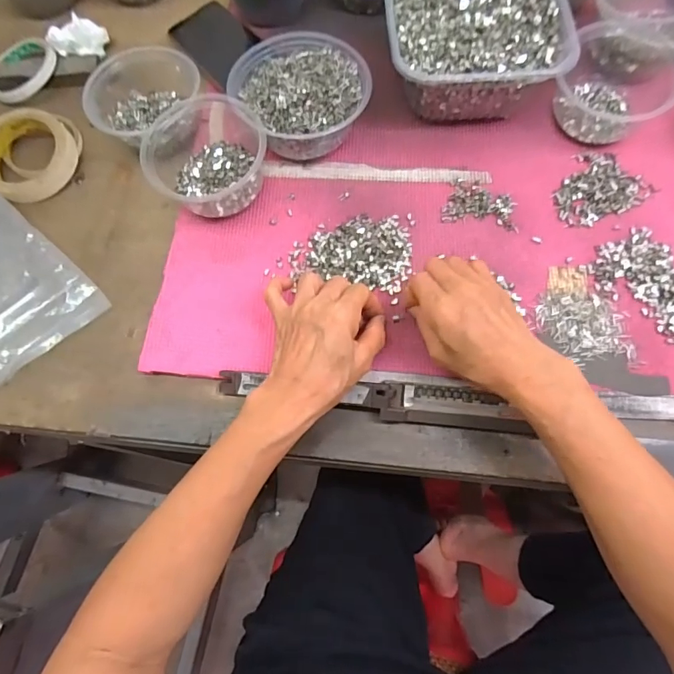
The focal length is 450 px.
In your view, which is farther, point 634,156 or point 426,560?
point 426,560

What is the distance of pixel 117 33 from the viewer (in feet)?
1.843

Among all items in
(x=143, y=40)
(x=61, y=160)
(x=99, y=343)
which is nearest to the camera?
(x=99, y=343)

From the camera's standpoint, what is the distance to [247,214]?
452 mm

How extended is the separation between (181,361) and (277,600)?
326 mm

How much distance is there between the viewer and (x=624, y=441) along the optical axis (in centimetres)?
29.6

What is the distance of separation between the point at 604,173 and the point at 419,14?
0.800 feet

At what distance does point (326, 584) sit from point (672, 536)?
0.384m

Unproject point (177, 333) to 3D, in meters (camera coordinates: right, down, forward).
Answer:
(-0.145, -0.003, 0.410)

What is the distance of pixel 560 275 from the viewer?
42.2 centimetres

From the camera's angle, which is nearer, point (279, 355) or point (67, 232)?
point (279, 355)

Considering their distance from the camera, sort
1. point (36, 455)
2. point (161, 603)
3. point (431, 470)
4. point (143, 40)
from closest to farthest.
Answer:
point (161, 603), point (431, 470), point (143, 40), point (36, 455)

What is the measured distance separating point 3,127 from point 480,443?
0.576 metres

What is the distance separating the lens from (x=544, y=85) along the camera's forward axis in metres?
0.477

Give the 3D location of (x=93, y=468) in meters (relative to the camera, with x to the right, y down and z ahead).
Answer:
(-0.549, 0.296, 1.011)

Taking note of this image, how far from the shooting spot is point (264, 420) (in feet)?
1.074

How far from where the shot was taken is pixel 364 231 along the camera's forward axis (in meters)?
0.436

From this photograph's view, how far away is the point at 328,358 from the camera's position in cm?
33.5

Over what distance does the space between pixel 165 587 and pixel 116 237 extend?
333mm

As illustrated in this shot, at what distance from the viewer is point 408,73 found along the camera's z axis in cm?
42.1

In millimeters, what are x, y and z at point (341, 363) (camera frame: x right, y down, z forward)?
(3, 20, 338)

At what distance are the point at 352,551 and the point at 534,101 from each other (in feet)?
1.832

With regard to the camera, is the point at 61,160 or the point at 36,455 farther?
the point at 36,455
